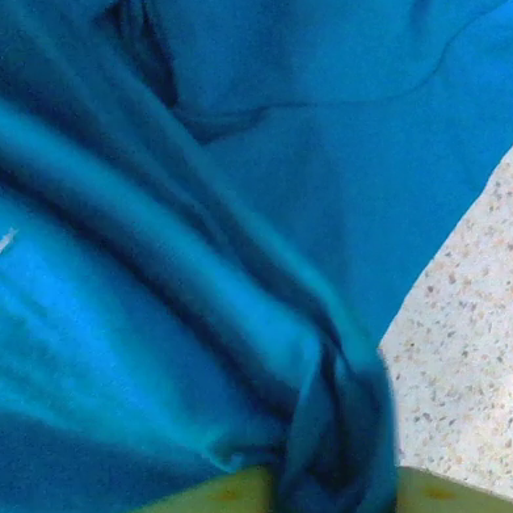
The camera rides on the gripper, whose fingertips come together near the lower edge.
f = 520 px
- remaining fingertip advance to the cloth @ (181,194): 1.6 inches
- pre-approach TCP alignment for the cloth @ (181,194): left 1.3 inches; up 1.7 inches
